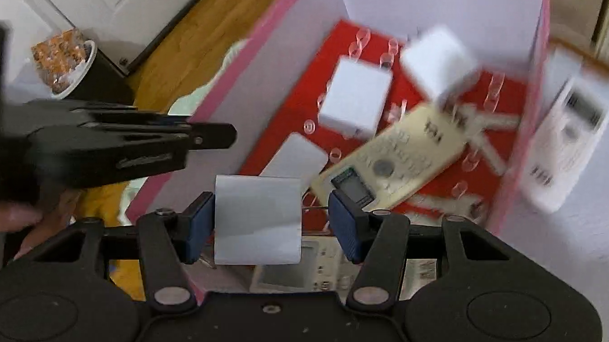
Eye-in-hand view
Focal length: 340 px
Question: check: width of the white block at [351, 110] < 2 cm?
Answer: no

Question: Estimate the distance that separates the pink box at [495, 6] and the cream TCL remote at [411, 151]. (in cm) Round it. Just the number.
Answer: 13

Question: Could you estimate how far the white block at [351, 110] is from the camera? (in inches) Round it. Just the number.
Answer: 10

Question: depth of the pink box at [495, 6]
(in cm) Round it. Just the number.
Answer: 21

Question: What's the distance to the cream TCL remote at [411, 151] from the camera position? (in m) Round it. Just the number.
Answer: 0.24

